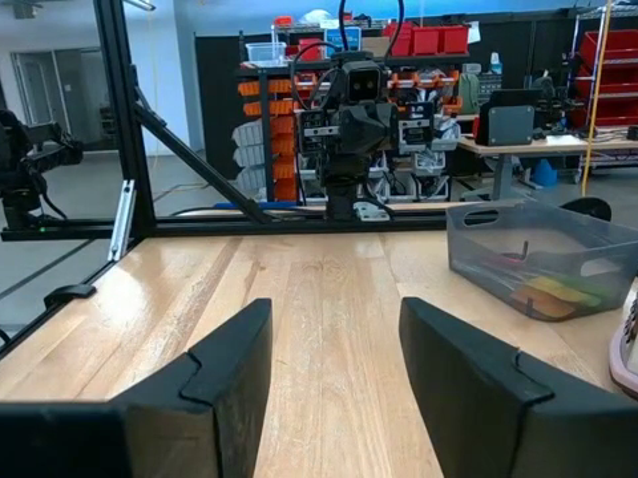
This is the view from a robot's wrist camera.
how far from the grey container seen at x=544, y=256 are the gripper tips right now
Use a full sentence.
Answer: Measured from the fingertips, the grey container is 40.8 centimeters away.
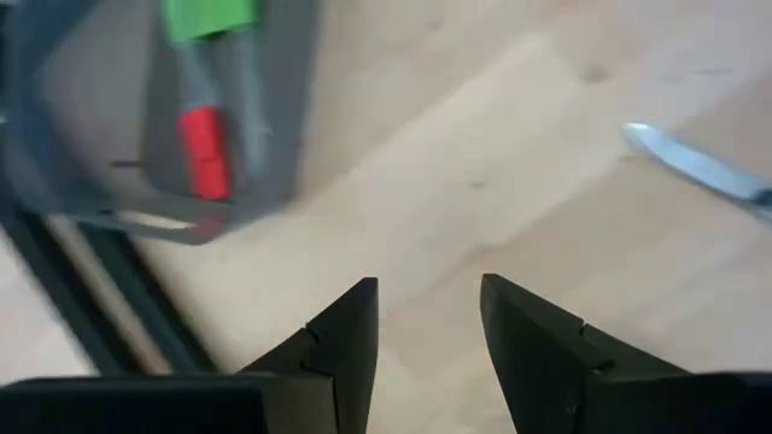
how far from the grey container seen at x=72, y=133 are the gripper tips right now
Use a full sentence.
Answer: Measured from the fingertips, the grey container seen at x=72, y=133 is 31.3 centimeters away.
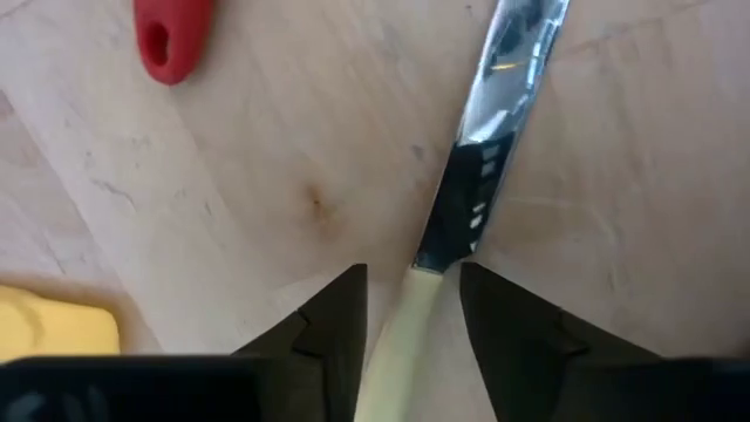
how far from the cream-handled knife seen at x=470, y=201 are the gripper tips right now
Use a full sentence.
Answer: Measured from the fingertips, the cream-handled knife seen at x=470, y=201 is 2.7 centimeters away.
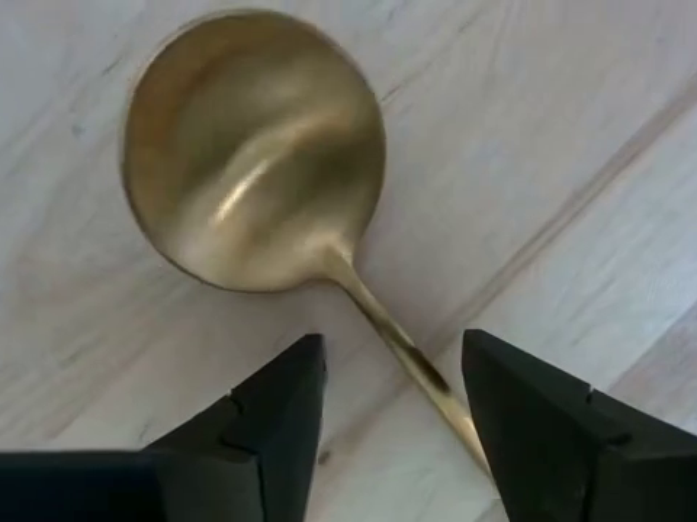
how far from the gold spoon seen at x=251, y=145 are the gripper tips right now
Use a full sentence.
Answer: Measured from the fingertips, the gold spoon seen at x=251, y=145 is 5.4 centimeters away.
